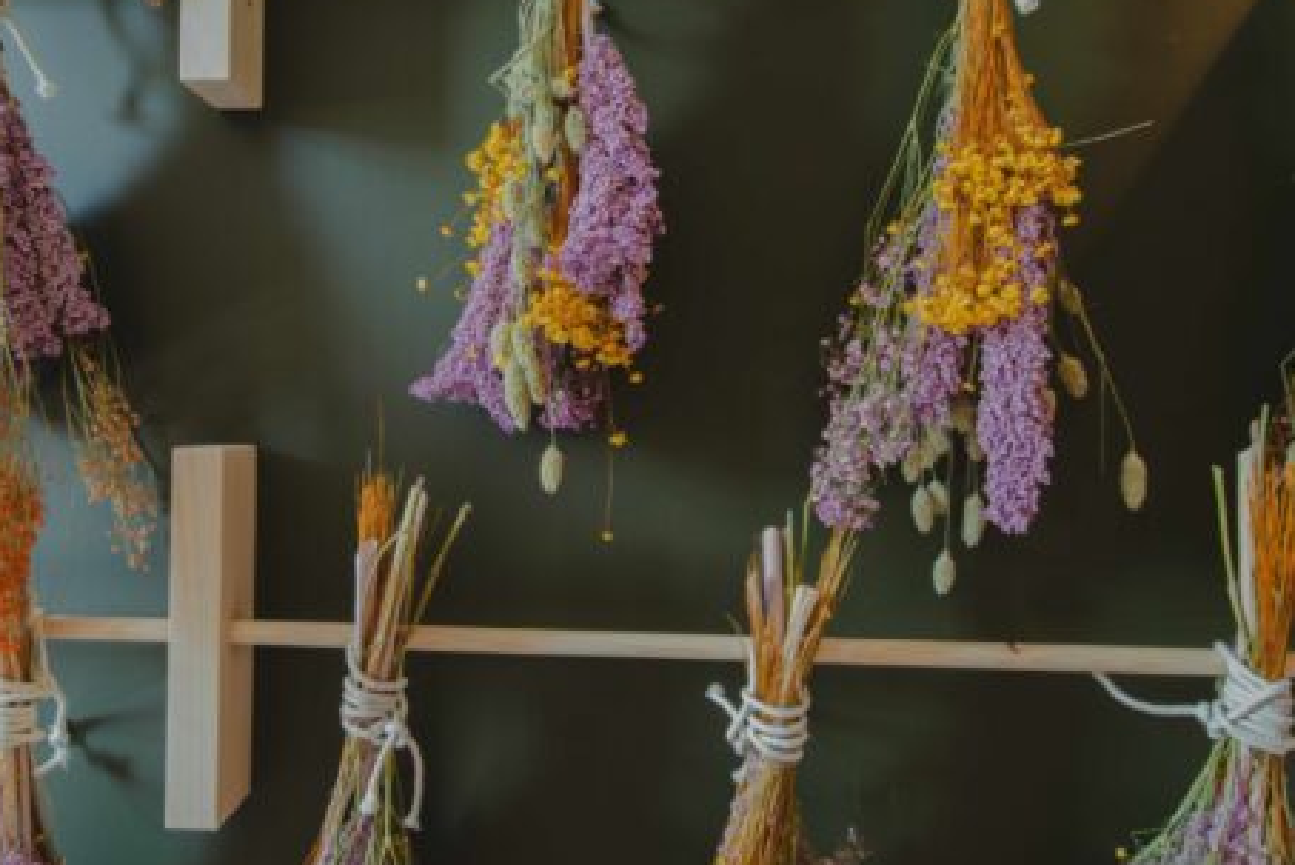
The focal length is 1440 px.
- The length of the purple flower cluster at (611, 192) is what? Measure in inches. Return JSON.
- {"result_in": 5.7}
- Estimate how far from the lens the upside-down bouquet at (976, 215) is. Measure in inches. Return JSON.
- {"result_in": 25.5}
- Q: distance between the white twine at (1230, 706) and the purple dried flower at (29, 238)? Measure in inches. Return JSON.
- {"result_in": 24.0}
